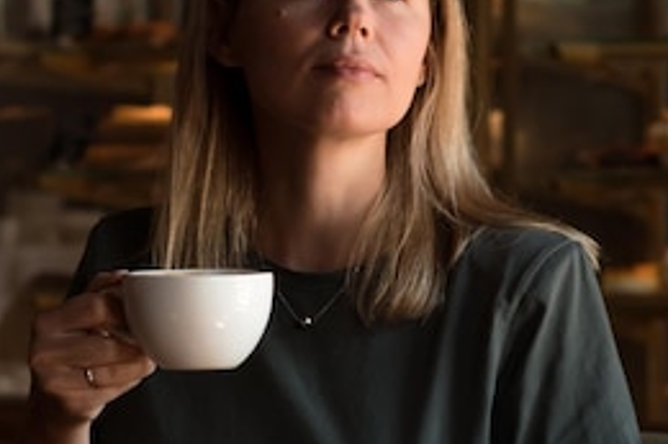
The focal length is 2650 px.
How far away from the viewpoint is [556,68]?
5654 millimetres

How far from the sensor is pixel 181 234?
2528 millimetres

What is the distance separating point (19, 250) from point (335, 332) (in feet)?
12.2

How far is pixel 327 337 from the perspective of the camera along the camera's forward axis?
2.42m

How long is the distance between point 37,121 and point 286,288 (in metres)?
3.64

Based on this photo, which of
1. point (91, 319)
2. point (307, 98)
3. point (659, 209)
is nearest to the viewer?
point (91, 319)

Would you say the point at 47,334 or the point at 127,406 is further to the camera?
the point at 127,406

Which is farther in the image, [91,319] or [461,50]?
[461,50]

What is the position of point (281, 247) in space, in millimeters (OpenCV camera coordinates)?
(-50, 24, 2505)

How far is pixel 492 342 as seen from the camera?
2369mm

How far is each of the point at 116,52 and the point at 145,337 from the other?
4.08m

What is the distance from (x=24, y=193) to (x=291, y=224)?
3.62 m

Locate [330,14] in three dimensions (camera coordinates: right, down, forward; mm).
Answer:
(-4, -190, 2431)

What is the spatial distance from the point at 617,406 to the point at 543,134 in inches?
130

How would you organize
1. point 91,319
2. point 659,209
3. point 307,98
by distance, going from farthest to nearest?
point 659,209
point 307,98
point 91,319

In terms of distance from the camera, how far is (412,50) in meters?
2.43

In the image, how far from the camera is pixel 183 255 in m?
2.52

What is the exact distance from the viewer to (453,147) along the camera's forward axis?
2.53 m

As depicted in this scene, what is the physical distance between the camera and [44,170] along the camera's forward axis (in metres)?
6.03

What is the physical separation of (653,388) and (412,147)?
3082 mm

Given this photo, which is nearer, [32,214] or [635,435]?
[635,435]

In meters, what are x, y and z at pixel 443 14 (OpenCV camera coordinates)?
(0.10, -0.20, 2.53)

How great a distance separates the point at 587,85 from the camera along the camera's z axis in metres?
5.66
